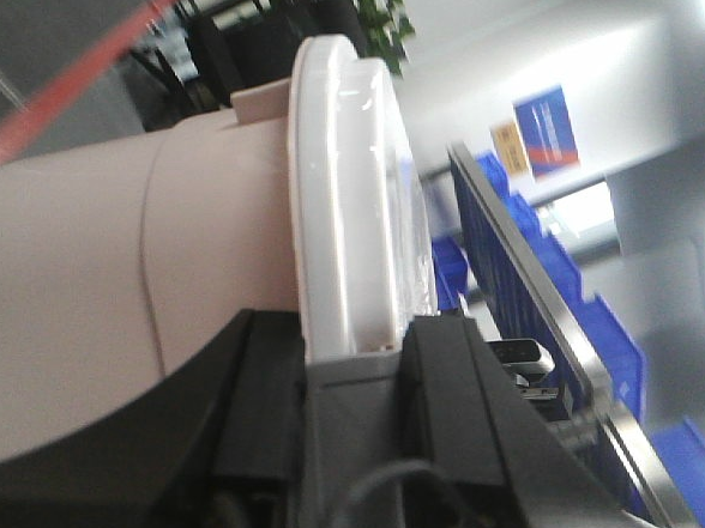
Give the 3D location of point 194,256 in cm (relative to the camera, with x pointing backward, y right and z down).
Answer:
(-12.2, -3.2, -0.2)

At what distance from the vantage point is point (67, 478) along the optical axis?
0.06 meters

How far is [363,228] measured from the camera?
0.11 meters

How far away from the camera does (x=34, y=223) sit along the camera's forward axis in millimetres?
133

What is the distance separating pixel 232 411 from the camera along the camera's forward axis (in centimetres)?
8.5

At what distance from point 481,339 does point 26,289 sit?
9.7 cm

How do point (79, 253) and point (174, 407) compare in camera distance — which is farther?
point (79, 253)

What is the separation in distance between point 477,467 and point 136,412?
44 millimetres

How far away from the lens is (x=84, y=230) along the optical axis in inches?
5.08

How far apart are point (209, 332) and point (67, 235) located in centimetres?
4.0

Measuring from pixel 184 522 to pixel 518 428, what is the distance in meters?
0.04

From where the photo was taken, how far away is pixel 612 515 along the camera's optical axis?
68 mm

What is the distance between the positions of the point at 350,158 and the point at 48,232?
0.234 feet

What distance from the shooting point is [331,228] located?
0.346 feet

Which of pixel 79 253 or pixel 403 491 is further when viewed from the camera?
pixel 79 253

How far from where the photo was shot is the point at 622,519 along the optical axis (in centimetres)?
6.8

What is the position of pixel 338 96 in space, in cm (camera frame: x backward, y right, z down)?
(-11.6, -0.3, -3.3)

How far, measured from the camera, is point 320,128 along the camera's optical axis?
11.1 centimetres

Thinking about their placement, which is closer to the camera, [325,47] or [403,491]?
[403,491]

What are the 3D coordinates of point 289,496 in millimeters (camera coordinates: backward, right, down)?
(-78, -8, 30)

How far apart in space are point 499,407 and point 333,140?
0.182ft
